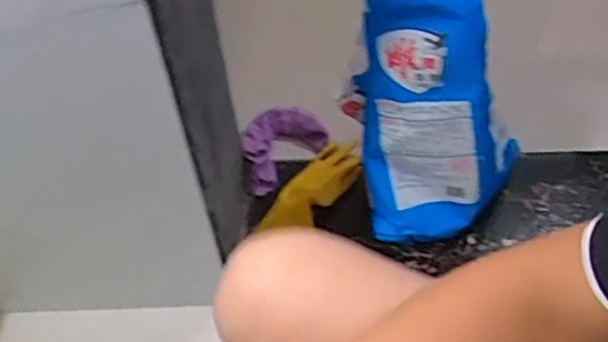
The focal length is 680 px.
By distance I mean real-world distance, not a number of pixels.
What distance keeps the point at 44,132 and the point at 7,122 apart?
0.134ft

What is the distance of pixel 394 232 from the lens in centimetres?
111.5

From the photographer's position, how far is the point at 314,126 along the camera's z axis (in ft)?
4.414

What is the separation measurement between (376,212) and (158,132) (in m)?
0.443

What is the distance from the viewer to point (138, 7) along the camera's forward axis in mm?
660

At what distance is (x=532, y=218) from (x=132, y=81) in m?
0.734

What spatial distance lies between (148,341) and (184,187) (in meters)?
0.323

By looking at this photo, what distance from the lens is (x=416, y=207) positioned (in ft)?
3.589

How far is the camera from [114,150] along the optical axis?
836mm

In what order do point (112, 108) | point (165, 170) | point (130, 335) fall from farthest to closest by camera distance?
point (130, 335) > point (165, 170) > point (112, 108)

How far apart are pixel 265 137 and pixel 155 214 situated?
0.415m

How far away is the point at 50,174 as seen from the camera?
891 mm

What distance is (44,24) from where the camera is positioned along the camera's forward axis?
2.275 feet

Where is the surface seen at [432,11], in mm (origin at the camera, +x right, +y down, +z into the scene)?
(162, -201, 842)

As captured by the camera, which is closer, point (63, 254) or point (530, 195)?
point (63, 254)

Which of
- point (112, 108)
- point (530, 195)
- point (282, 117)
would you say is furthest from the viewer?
point (282, 117)

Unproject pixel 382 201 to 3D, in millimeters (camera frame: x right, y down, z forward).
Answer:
(129, 50, 1104)

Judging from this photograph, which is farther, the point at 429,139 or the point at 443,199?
the point at 443,199

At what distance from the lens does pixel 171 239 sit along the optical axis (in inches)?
38.39

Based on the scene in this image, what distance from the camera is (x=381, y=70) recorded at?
37.75 inches

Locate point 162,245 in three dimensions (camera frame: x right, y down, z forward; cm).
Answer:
(-19.7, 10.5, 99.2)

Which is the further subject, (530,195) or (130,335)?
(530,195)

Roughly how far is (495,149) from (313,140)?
402 millimetres
